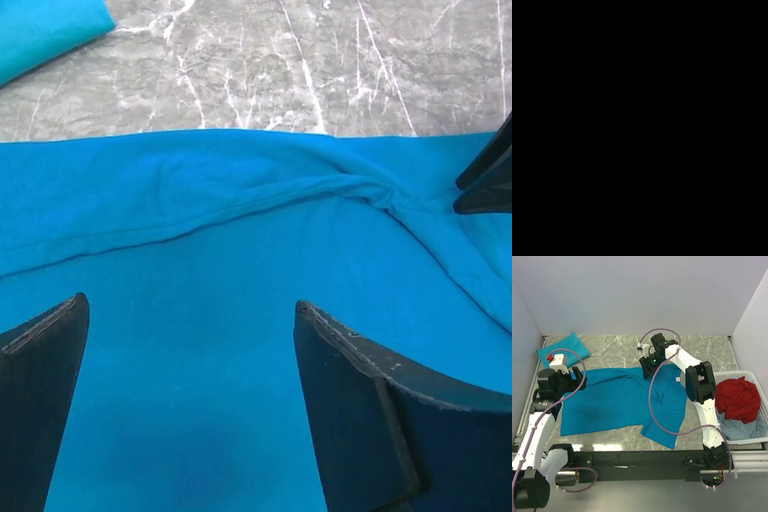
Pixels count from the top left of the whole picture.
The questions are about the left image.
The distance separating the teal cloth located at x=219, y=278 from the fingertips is 0.191 m.
